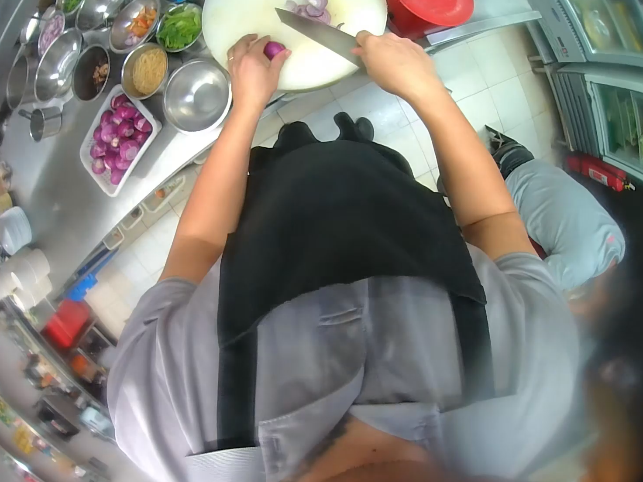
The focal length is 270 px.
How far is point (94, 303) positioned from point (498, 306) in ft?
8.540

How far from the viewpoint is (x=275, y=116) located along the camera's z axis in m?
1.256

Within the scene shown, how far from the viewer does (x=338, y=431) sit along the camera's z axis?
0.139m

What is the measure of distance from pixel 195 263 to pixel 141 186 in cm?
45.0

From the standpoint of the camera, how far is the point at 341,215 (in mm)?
260

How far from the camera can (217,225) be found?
1.210 feet

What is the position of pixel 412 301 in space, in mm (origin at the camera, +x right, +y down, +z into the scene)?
(68, 46, 190)

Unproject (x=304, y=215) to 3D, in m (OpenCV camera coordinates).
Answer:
(-0.017, -0.026, 0.267)

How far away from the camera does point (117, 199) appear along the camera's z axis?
608mm

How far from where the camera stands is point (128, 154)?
49.5cm

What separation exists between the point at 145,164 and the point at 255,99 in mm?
419

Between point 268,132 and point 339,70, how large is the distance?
79.0 centimetres

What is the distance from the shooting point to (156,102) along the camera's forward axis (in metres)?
0.501

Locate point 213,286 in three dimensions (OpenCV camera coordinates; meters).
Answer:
(-0.094, 0.041, 0.218)

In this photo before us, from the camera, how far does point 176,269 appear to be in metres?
0.335

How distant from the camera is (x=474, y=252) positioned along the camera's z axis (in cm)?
22.7
